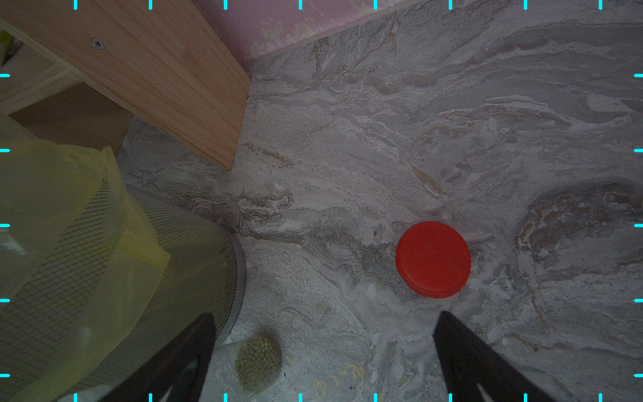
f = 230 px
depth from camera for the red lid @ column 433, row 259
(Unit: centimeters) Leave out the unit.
21.9
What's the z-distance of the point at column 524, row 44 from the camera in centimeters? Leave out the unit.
28.9
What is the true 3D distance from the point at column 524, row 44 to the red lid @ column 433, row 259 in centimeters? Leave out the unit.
29.3
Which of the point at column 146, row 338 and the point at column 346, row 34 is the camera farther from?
point at column 346, row 34
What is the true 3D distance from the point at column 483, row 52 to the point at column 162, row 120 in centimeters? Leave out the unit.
43.6
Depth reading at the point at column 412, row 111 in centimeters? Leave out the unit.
31.5
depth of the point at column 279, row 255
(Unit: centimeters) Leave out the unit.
31.3
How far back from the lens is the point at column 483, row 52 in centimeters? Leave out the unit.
30.6
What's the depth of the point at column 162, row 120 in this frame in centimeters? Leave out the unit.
29.2
